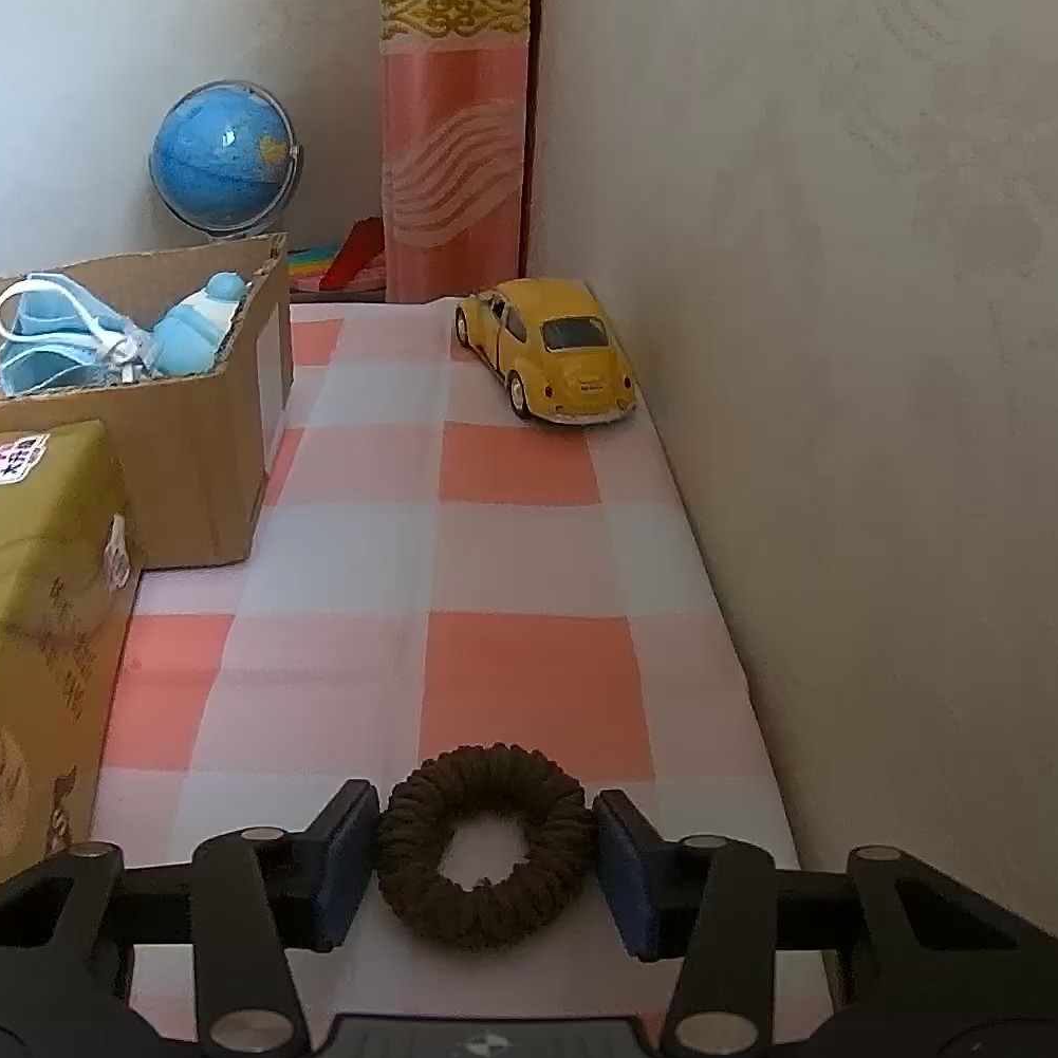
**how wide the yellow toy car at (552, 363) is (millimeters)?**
50 millimeters wide.

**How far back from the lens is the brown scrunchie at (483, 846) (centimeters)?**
Maybe 15.5 centimeters.

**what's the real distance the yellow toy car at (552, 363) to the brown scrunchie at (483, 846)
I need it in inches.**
Around 7.8 inches, point to point.

